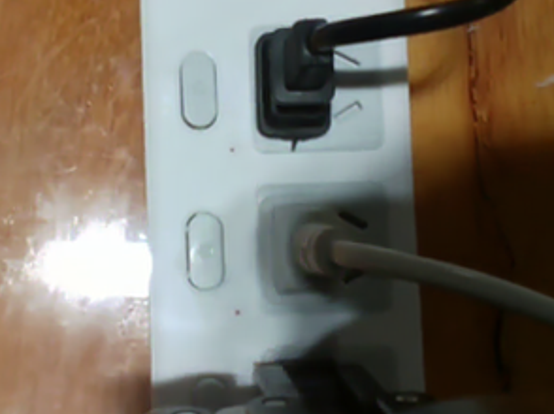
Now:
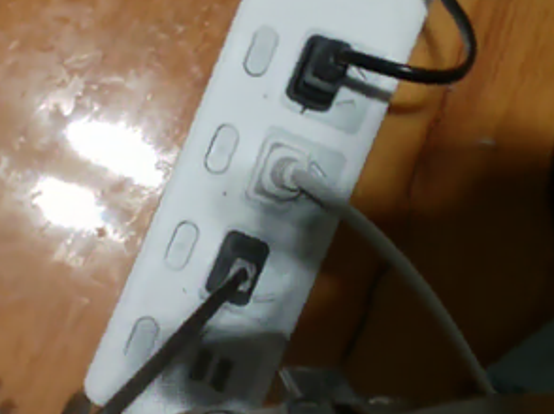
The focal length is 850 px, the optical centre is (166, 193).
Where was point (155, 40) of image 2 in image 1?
[52, 139]
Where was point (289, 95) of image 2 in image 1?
[264, 132]
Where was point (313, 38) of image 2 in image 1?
[264, 39]
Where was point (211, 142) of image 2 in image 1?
[186, 246]
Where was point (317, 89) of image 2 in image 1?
[301, 107]
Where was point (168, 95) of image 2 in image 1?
[100, 205]
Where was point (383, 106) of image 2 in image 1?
[402, 90]
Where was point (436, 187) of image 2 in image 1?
[516, 170]
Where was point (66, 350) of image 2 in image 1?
out of view
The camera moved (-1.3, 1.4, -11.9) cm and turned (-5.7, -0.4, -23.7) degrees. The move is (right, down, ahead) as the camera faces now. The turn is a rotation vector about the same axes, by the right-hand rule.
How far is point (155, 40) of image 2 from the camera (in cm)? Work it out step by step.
Match in image 1: (52, 139)
Lens distortion: small
Without the rotation = (52, 139) rotated by (5.7, 0.4, 23.7) degrees = (105, 15)
Disparity in x = 105 − 155 = -50 px
Pixels from centre = 105 − 166 = -61 px
Depth = (focal length × move right − pixels from centre × move ahead) / disparity = (850 × (-1.3) − (-61) × (-11.9)) / (-50) = (-1105 − 725.9) / (-50) = -1830.9 / (-50) = 36.6 cm
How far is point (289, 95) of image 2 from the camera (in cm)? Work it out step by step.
Match in image 1: (264, 132)
Lens distortion: small
Without the rotation = (264, 132) rotated by (5.7, 0.4, 23.7) degrees = (305, 95)
Disparity in x = 305 − 289 = 16 px
Pixels from centre = 305 − 166 = 139 px
Depth = (focal length × move right − pixels from centre × move ahead) / disparity = (850 × (-1.3) − 139 × (-11.9)) / 16 = (-1105 − (-1654.1)) / 16 = 549.1 / 16 = 34.3 cm
